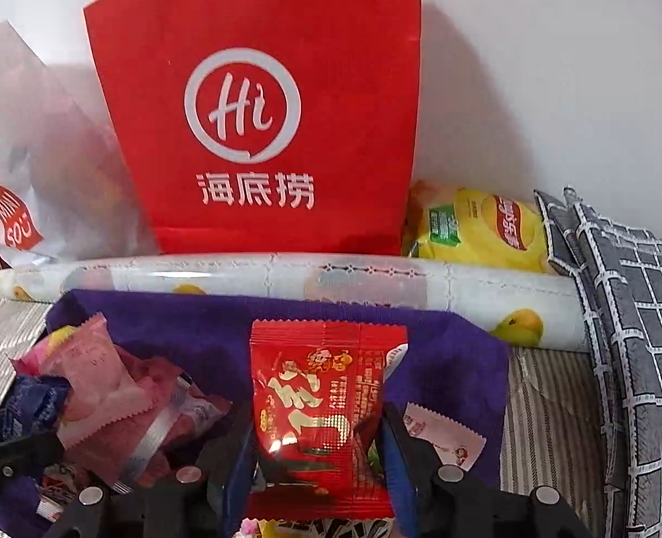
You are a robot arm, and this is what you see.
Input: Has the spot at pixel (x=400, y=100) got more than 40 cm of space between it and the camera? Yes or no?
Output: No.
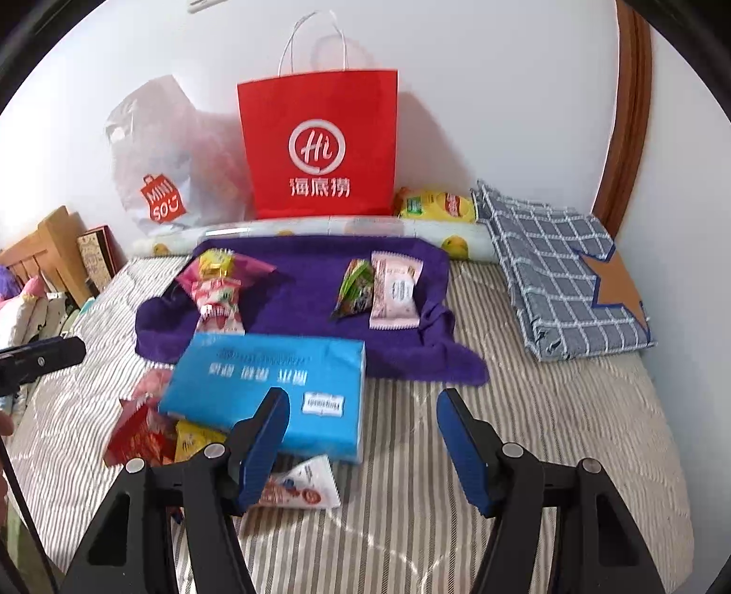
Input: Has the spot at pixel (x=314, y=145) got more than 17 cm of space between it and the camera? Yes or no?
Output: Yes.
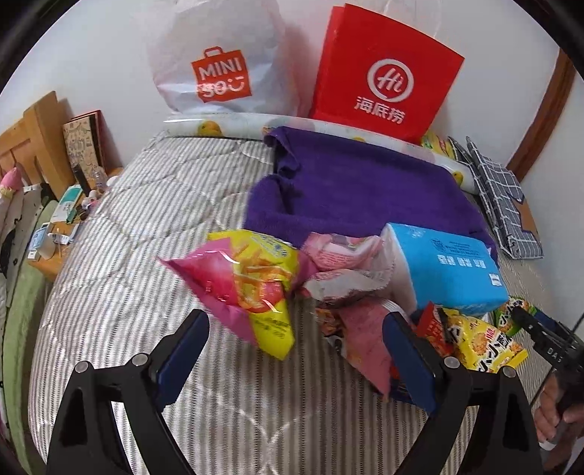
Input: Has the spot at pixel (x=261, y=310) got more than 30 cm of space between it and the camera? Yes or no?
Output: No.
